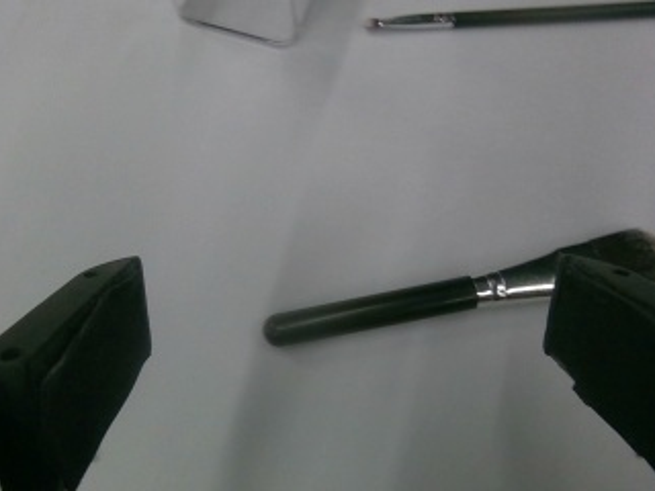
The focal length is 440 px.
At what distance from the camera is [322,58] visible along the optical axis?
0.185 m

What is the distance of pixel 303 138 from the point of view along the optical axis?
0.177 meters

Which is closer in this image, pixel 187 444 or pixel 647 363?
pixel 647 363

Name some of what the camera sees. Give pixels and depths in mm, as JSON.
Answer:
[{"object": "brush", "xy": [400, 305], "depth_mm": 154}]

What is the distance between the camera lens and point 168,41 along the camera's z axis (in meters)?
0.190

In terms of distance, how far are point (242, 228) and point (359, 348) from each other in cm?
6.3

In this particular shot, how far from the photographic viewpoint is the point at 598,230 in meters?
0.164

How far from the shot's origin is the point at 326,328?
15.3cm

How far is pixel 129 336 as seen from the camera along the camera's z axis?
0.263 feet

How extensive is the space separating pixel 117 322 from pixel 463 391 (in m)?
0.119

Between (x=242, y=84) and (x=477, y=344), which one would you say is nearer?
(x=477, y=344)

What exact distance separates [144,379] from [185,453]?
3.0 centimetres

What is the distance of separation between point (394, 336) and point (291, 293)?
4.0 cm

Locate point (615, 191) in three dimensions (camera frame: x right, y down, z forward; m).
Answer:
(0.104, -0.020, 0.167)

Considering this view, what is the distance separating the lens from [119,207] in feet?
0.569

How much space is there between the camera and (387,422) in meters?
0.152

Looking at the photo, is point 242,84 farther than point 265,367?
Yes

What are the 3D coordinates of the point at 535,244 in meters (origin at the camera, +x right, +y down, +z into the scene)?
(0.074, 0.000, 0.164)
